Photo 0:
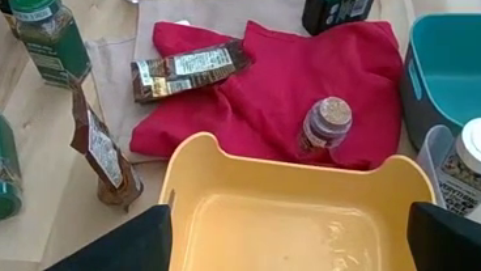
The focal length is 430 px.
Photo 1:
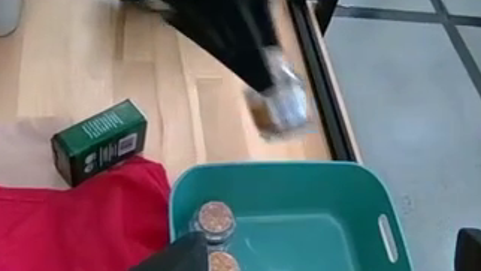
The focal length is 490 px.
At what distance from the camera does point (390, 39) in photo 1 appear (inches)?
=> 96.0
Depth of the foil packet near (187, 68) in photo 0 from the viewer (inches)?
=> 18.2
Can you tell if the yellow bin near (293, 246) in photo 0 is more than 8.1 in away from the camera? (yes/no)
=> yes
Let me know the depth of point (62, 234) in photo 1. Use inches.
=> 17.4
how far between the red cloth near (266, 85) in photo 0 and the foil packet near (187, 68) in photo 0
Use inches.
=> 3.4
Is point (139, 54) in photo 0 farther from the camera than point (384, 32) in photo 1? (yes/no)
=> no
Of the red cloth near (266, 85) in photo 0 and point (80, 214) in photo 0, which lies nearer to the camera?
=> point (80, 214) in photo 0
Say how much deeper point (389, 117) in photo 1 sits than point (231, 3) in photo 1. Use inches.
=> 70.9
